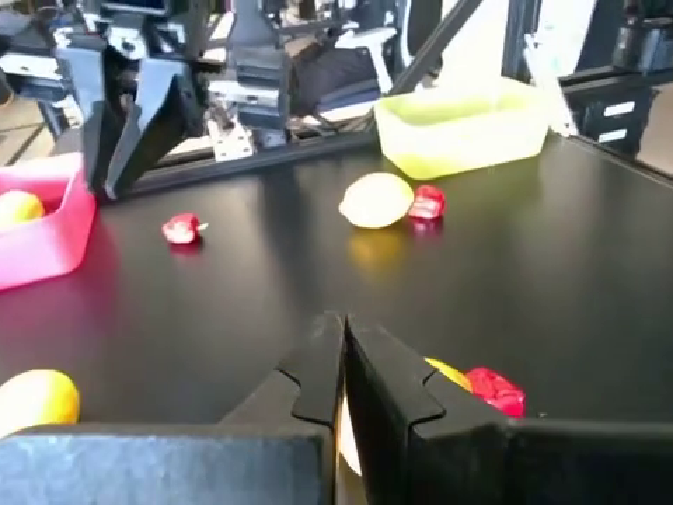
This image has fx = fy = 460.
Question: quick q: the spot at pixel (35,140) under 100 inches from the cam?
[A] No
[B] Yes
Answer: A

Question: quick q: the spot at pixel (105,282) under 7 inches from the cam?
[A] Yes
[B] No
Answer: B

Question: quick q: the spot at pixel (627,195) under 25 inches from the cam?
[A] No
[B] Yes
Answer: B

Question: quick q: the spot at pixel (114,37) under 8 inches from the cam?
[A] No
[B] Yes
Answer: A

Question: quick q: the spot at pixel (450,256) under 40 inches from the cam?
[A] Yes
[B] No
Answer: A

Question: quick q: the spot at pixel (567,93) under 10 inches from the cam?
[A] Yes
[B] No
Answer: B

